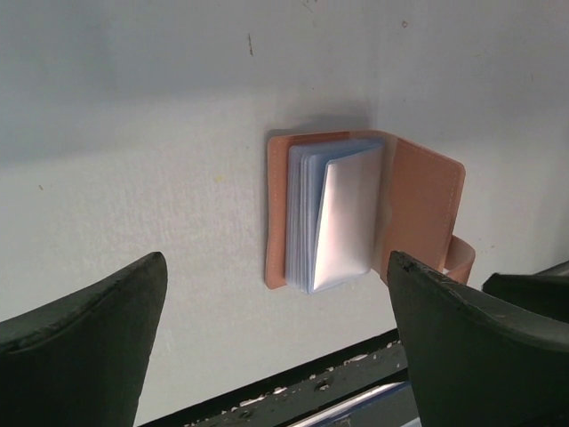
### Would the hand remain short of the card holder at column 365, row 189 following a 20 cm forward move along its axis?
no

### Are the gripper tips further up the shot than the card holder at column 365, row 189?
No.

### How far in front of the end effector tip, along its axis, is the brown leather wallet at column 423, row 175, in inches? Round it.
3 in ahead.

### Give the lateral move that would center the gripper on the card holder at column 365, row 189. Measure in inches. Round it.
For the card holder at column 365, row 189: 2 in right.

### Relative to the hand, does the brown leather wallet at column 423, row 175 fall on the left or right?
Confirmed: right.

